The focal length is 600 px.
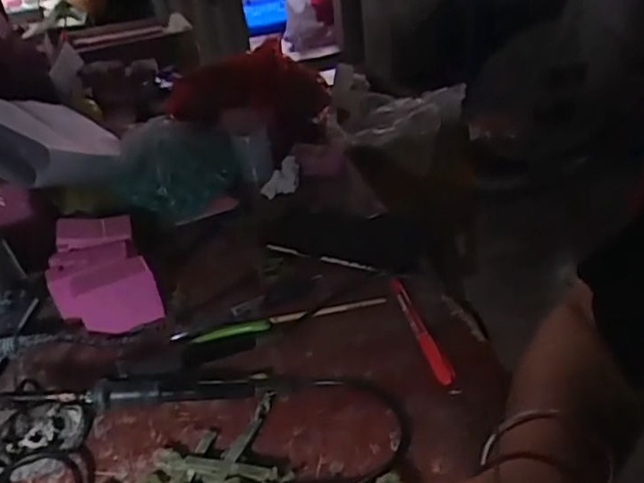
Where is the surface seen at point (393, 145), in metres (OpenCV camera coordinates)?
(0.124, -0.168, 1.050)

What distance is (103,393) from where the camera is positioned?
42.2cm

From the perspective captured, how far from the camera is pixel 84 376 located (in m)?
0.515

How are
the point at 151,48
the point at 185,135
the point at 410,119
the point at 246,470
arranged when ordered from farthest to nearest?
the point at 151,48 → the point at 410,119 → the point at 185,135 → the point at 246,470

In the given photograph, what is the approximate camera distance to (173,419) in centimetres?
44.8

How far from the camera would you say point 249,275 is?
0.580 meters

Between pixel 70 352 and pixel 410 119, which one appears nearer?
pixel 70 352

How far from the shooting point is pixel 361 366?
18.47 inches

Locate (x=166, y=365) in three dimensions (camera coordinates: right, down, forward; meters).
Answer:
(-0.125, 0.100, 0.481)

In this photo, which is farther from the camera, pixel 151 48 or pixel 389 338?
pixel 151 48

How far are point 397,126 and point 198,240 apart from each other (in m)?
0.527

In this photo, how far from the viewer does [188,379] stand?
1.488ft

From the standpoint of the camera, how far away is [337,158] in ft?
2.575

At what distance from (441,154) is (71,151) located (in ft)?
1.945

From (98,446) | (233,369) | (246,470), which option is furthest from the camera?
(233,369)

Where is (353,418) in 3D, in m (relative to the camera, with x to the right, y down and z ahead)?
(0.022, 0.125, 0.425)

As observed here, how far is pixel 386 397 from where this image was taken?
437 mm

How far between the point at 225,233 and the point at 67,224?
0.163 meters

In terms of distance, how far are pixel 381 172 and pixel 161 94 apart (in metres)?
0.405

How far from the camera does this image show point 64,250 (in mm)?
573

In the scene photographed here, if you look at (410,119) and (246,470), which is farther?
(410,119)

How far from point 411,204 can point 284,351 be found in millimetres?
524

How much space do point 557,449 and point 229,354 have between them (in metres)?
0.273
